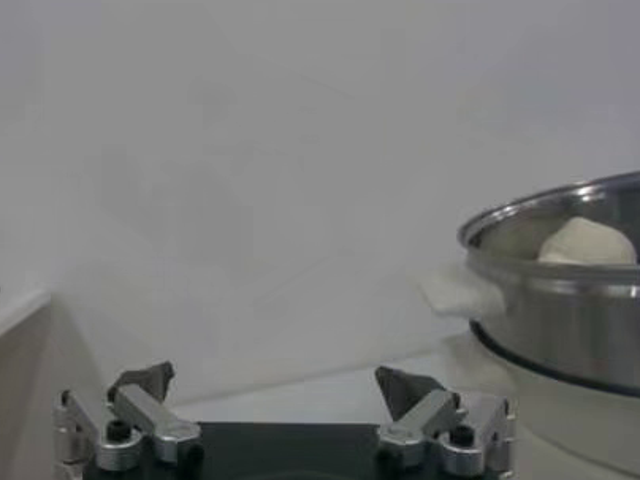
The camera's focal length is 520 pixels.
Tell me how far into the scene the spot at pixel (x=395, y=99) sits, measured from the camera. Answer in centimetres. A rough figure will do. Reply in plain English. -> Roughly 67 cm.
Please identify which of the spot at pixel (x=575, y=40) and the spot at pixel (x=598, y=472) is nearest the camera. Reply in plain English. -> Looks like the spot at pixel (x=598, y=472).
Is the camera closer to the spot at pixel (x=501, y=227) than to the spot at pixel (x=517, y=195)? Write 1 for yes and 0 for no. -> 1
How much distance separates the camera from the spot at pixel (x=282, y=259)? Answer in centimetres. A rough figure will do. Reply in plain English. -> Close to 69 cm.
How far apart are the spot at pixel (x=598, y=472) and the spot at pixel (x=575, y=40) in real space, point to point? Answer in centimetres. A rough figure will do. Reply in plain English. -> Somewhere around 52 cm.
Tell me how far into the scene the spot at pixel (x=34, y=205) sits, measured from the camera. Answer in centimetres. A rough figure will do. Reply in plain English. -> Close to 65 cm.
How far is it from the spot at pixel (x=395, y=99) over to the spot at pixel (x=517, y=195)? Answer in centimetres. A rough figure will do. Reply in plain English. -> I'd say 20 cm.
